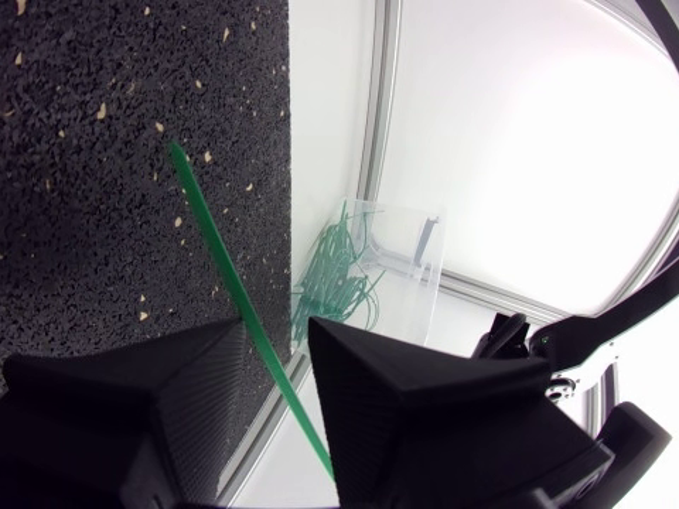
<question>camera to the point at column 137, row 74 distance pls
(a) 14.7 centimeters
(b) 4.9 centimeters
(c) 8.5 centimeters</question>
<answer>c</answer>
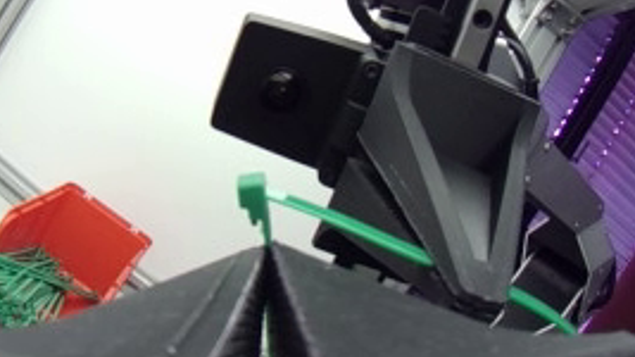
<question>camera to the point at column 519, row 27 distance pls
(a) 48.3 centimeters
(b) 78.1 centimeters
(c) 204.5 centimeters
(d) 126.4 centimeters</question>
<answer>b</answer>
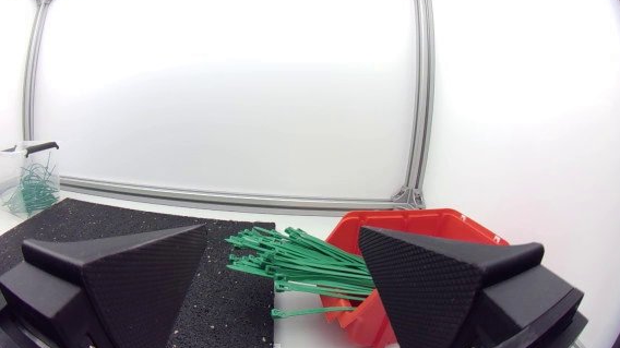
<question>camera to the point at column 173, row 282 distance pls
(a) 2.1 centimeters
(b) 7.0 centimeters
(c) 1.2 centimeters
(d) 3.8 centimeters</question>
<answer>b</answer>
